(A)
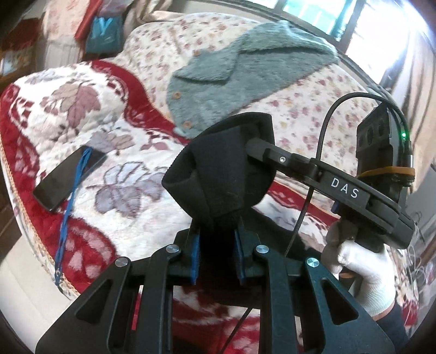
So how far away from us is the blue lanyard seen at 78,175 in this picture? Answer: 8 in from the camera.
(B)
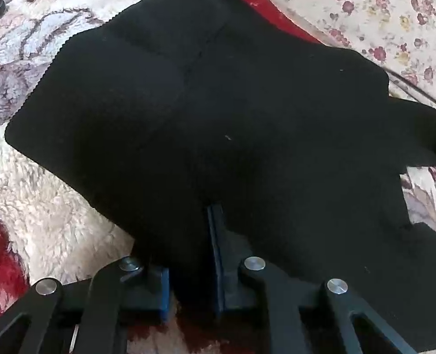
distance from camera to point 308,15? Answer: Estimated at 14 in.
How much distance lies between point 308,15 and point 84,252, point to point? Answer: Straight line: 17 in.
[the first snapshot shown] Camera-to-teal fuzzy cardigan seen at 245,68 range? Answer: Depth: 19 in.
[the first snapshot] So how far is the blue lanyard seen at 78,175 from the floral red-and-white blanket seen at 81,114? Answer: roughly 8 in
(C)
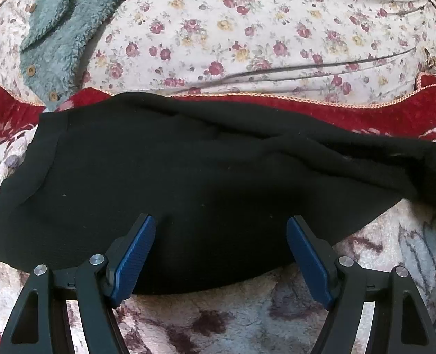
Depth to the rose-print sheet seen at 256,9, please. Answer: It's roughly 11 in from the lens.
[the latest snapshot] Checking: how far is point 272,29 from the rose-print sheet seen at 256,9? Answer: It's about 2 in.
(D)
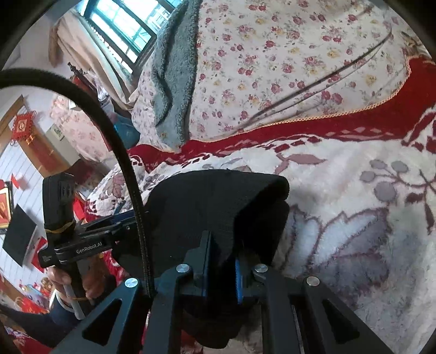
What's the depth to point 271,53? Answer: Point 271,53 sits about 12 in away.
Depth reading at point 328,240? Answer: Approximately 4 in.
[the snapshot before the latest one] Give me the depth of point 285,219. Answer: 6 in or so.
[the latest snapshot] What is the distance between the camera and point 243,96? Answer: 15 in from the camera.
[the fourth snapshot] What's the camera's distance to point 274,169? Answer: About 9 in from the camera.
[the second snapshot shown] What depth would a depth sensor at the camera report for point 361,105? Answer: Around 9 in.
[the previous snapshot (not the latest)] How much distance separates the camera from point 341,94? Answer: 13 in, roughly.
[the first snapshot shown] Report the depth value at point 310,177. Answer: Somewhere near 4 in.
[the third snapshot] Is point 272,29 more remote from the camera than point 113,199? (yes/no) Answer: yes
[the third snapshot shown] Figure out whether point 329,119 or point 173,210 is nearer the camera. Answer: Point 173,210 is closer.
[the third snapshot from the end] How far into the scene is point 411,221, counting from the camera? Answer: The camera is 9 in from point 411,221.
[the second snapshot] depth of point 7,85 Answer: Somewhere near 5 in.
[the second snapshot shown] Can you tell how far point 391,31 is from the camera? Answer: 13 in from the camera.
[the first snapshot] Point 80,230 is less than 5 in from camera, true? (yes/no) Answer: no
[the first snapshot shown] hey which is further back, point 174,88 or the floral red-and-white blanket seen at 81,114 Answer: The farther one is point 174,88.
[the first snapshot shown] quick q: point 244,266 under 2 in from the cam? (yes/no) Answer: no
